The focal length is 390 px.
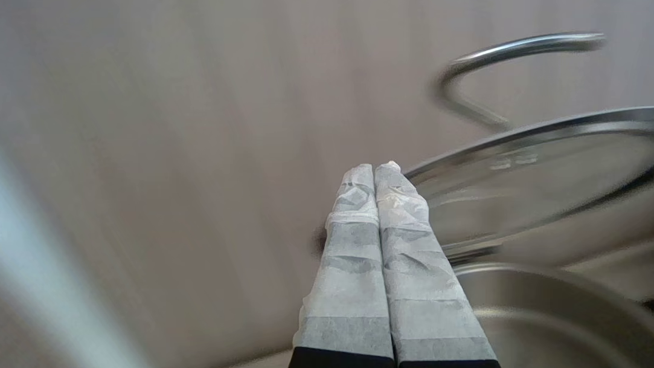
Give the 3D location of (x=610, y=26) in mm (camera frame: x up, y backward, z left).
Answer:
(183, -448, -328)

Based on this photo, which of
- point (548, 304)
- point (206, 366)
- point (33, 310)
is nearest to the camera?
point (33, 310)

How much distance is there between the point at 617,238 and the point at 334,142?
1.538 ft

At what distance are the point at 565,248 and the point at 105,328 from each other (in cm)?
63.4

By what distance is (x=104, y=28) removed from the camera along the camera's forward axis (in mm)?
378

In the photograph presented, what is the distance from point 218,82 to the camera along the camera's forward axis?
1.352ft

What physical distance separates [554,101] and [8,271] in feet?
2.006

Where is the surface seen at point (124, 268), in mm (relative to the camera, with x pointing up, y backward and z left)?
(-105, -488, 250)

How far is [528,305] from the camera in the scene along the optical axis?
47.2 cm

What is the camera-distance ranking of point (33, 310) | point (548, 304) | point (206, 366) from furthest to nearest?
point (206, 366) > point (548, 304) > point (33, 310)

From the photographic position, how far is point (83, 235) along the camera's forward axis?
45.2 cm

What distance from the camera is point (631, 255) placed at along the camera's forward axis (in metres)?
0.550

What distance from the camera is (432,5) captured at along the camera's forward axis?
0.410 metres

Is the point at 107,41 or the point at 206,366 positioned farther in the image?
the point at 206,366

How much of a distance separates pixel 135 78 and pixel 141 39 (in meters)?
0.038

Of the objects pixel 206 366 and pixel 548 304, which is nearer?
pixel 548 304

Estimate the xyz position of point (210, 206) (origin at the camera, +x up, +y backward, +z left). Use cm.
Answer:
(-2.7, -47.1, 13.8)

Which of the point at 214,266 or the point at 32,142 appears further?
the point at 214,266

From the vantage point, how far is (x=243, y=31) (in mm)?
395

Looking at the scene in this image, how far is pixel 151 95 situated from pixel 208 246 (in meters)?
0.191

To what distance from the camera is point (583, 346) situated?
0.426 m

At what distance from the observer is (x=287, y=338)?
22.87 inches

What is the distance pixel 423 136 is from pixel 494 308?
242mm
